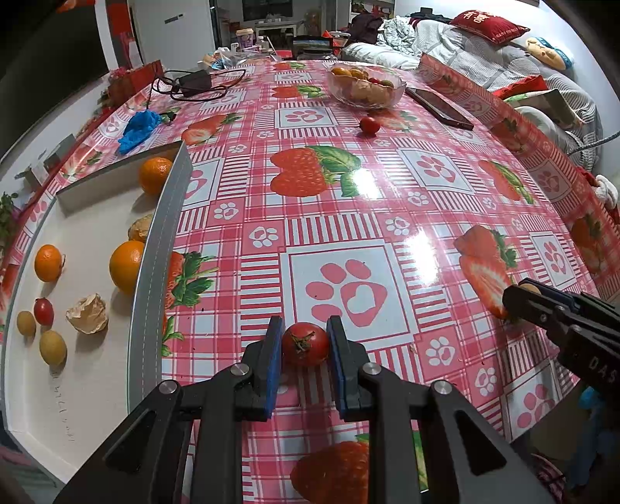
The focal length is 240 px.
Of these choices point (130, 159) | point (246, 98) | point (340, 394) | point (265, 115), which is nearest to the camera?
point (340, 394)

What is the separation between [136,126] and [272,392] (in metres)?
0.422

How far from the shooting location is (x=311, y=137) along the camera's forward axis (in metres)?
0.229

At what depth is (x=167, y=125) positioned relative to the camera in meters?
0.281

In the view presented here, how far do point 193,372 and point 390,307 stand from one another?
0.386ft

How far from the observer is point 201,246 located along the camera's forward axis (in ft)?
0.507

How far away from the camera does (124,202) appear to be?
18.3cm

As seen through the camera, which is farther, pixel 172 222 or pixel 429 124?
pixel 429 124

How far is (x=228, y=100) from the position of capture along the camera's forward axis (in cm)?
31.0

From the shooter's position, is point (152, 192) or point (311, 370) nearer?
point (311, 370)

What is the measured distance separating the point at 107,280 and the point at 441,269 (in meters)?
0.245

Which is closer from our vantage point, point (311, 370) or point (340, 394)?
point (340, 394)

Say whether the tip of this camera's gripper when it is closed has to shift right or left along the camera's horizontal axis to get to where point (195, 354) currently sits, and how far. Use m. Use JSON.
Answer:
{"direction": "left", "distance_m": 0.060}

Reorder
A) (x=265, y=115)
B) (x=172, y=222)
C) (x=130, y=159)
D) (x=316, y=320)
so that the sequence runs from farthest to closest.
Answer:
1. (x=265, y=115)
2. (x=130, y=159)
3. (x=172, y=222)
4. (x=316, y=320)

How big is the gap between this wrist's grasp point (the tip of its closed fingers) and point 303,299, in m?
0.016

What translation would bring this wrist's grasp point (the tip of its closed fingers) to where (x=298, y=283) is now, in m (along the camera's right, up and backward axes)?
(-0.003, 0.023, -0.009)

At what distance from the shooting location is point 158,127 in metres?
0.281

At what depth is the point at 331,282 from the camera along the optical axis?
5.51 inches

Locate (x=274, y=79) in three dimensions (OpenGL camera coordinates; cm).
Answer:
(-6.1, 37.4, -37.2)

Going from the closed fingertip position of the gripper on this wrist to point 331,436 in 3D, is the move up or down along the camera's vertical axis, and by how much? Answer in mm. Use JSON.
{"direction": "down", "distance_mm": 50}

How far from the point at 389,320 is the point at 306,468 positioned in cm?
9.3

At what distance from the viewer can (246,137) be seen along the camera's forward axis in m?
0.233

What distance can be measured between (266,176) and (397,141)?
0.156 meters

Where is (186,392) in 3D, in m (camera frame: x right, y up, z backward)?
(-0.040, -0.044, -0.066)

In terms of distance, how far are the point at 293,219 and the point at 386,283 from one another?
3.03 inches

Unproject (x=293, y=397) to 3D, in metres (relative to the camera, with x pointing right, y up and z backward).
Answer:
(-0.005, -0.066, -0.106)

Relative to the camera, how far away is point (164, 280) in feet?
0.438
